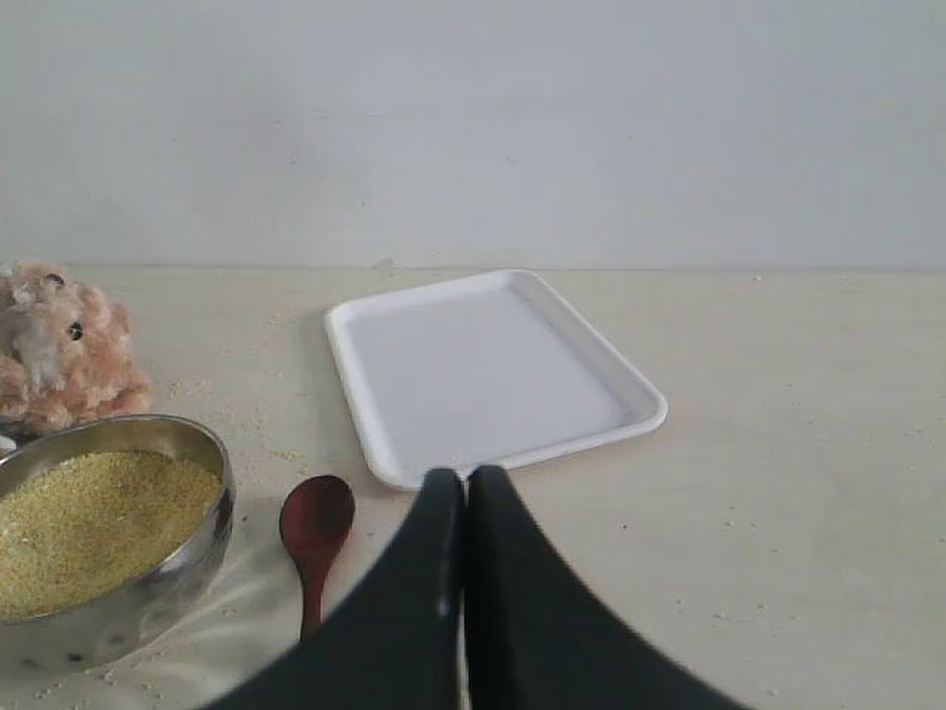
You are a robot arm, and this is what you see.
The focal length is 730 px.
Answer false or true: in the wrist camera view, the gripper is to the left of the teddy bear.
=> False
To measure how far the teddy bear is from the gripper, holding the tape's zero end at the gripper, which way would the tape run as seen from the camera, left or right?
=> Left
